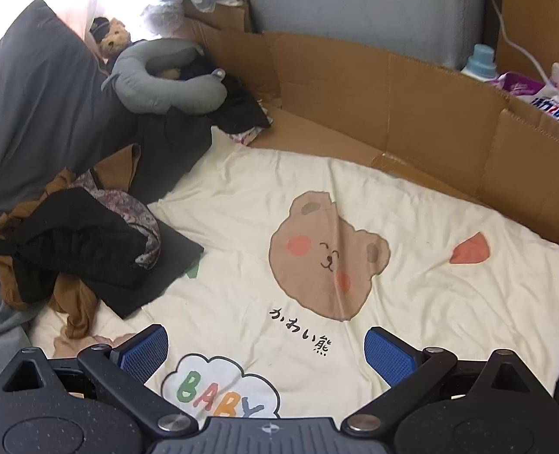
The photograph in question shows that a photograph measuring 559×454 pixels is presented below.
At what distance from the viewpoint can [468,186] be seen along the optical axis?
1.738 feet

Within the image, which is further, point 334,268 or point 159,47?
point 159,47

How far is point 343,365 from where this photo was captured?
15.60 inches

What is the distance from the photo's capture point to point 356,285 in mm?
461

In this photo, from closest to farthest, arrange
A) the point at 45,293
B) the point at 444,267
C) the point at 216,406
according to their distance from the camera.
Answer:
the point at 216,406, the point at 444,267, the point at 45,293

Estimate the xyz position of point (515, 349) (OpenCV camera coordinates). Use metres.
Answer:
(0.338, 0.165, 0.341)

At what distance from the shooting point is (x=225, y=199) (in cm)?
60.9

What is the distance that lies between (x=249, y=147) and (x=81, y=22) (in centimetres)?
58.2

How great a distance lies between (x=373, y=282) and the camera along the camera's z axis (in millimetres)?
457

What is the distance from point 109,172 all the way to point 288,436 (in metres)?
0.721

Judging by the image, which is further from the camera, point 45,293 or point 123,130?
point 123,130

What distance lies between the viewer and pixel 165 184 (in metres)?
0.634

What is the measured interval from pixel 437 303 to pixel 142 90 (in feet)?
2.292

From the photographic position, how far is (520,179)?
1.355 ft

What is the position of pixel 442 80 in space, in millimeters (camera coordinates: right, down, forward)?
(264, -244, 439)

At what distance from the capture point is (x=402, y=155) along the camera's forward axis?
0.620m

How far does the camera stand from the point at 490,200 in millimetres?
504

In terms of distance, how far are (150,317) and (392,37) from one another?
655 mm

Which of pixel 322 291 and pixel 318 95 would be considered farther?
pixel 318 95

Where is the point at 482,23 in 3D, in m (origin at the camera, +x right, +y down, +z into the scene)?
(0.444, -0.456, 0.494)

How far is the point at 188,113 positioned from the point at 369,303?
53.3 cm

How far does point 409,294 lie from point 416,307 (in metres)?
0.022

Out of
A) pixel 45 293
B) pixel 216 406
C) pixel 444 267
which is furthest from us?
pixel 45 293
